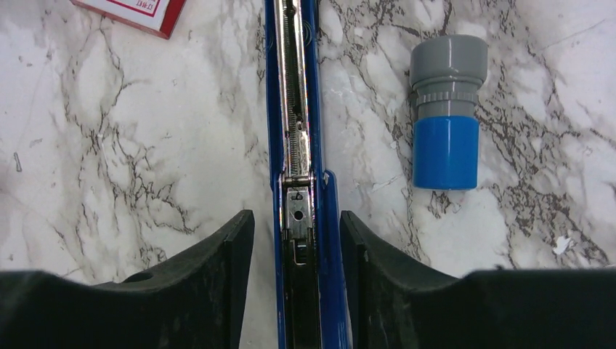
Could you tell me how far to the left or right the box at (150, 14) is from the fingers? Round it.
Left 8 cm.
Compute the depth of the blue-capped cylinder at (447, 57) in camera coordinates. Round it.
~13 cm.
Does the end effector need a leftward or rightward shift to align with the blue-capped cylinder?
Right.
